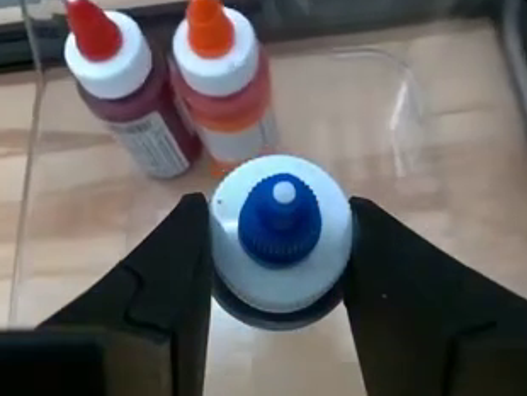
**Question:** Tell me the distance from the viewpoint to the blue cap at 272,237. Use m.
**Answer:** 0.088 m

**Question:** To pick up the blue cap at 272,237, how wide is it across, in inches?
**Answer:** 0.6 in

